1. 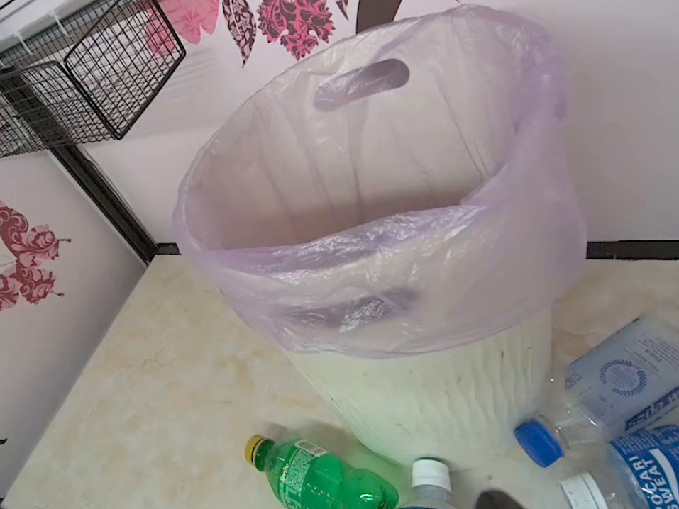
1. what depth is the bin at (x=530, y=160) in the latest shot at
25.6 centimeters
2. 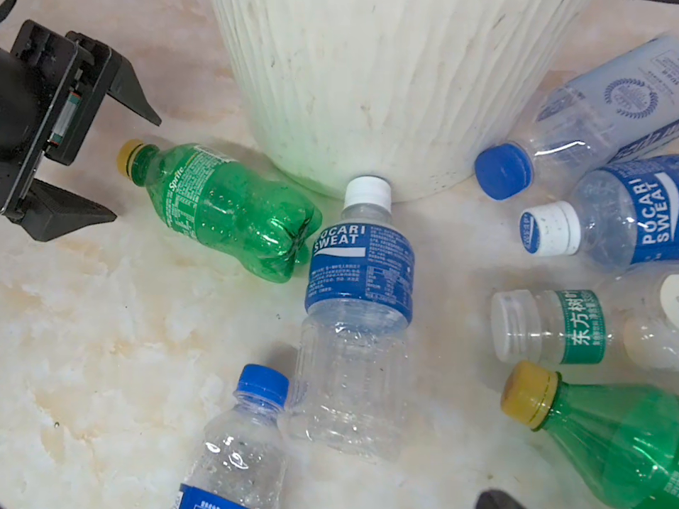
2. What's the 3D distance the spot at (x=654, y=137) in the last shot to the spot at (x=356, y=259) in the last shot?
21.2 centimeters
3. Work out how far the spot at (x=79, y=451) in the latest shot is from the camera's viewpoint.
28.9 centimeters
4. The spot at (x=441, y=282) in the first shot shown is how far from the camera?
24.8 centimeters
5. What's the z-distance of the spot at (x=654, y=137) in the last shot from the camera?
35.1 centimeters
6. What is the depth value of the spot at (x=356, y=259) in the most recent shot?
28.2 centimeters
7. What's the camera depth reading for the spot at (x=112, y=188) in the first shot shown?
82.6 centimeters
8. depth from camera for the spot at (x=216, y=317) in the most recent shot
33.1 centimeters
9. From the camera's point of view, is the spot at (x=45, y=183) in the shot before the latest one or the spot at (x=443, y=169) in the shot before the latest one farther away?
The spot at (x=45, y=183) in the shot before the latest one
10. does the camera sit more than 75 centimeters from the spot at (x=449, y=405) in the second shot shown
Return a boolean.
False
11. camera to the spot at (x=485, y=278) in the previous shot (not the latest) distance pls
25.7 centimeters
